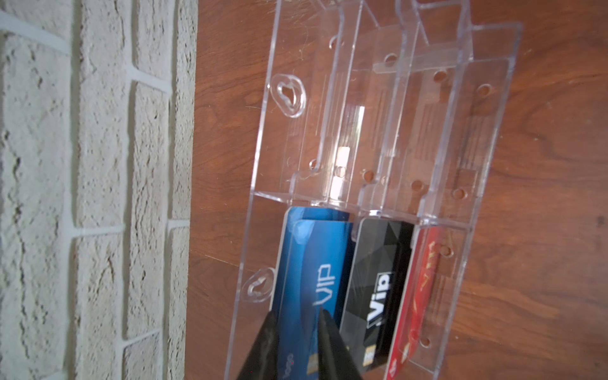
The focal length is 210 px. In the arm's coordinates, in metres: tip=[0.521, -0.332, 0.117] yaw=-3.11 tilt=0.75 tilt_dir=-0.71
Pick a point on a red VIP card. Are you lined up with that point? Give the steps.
Red VIP card: at (424, 279)
Where the gripper would land if lowered vertically: (299, 316)
Error right in the picture ≈ 0.043 m
Error up in the picture ≈ -0.002 m
Picture right, in the arm's axes = (cos(yaw), sin(yaw)) = (cos(-3.11), sin(-3.11)) = (-1.000, -0.032)
Picture up, in the arm's axes = (-sin(yaw), cos(yaw)) = (0.032, -1.000)
Move = error right × picture right + error up × picture up = 0.043 × (-1.000, -0.032) + (-0.002) × (0.032, -1.000) = (-0.043, 0.001) m
Goal = tip + move = (0.521, -0.332) + (-0.043, 0.001) = (0.478, -0.331) m
Distance to move = √((-0.043)² + 0.001²) = 0.043 m
Lined up (within 0.02 m)? 0.043 ≥ 0.02, so no
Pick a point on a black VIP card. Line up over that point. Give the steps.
Black VIP card: at (382, 279)
Where the gripper would land if lowered vertically: (299, 316)
Error right in the picture ≈ 0.027 m
Error up in the picture ≈ 0.009 m
Picture right, in the arm's axes = (cos(yaw), sin(yaw)) = (cos(-3.11), sin(-3.11)) = (-1.000, -0.032)
Picture up, in the arm's axes = (-sin(yaw), cos(yaw)) = (0.032, -1.000)
Move = error right × picture right + error up × picture up = 0.027 × (-1.000, -0.032) + 0.009 × (0.032, -1.000) = (-0.027, -0.010) m
Goal = tip + move = (0.521, -0.332) + (-0.027, -0.010) = (0.494, -0.342) m
Distance to move = √((-0.027)² + (-0.010)²) = 0.029 m
Lined up to begin with (within 0.02 m)? 0.029 ≥ 0.02, so no
